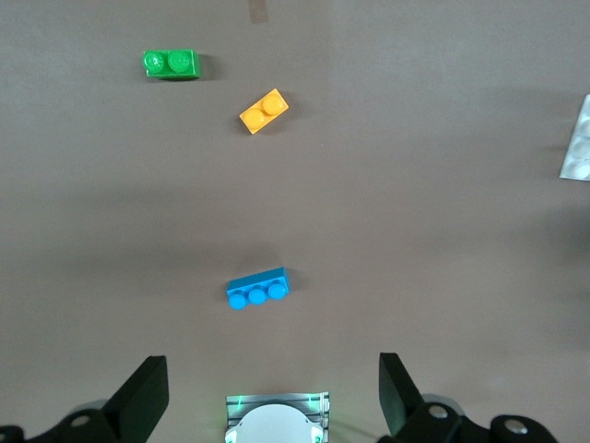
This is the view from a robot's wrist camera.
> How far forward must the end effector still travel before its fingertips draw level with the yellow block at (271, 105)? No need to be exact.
32cm
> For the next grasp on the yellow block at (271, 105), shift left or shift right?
left
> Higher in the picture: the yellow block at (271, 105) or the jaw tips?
the yellow block at (271, 105)
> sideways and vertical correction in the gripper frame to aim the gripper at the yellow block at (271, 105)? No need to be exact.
2cm left, then 19cm up
